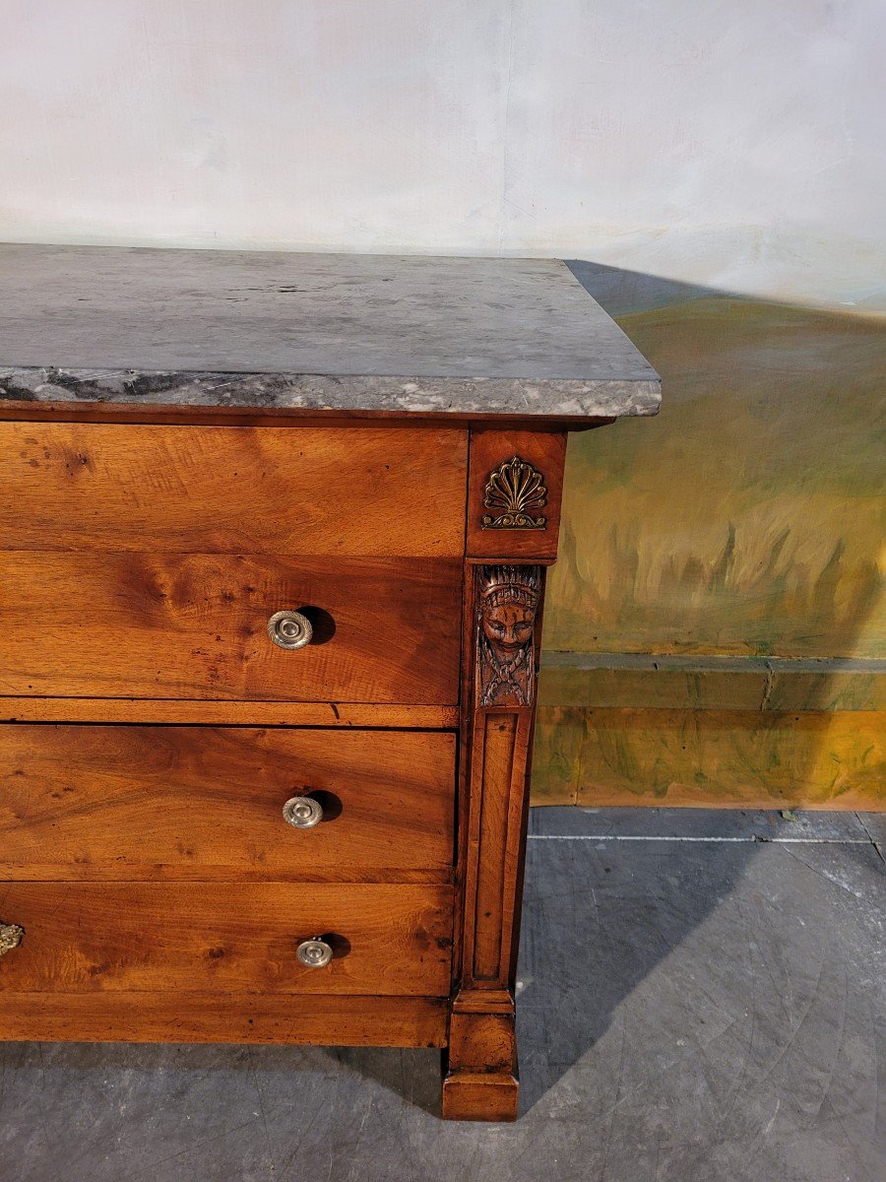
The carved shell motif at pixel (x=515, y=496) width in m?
0.07
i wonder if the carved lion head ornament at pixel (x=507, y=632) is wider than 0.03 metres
yep
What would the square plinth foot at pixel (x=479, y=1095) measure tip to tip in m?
0.10
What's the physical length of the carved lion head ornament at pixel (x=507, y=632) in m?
0.16
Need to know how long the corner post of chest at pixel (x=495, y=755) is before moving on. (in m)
0.81
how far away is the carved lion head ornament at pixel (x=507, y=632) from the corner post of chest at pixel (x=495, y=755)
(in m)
0.18
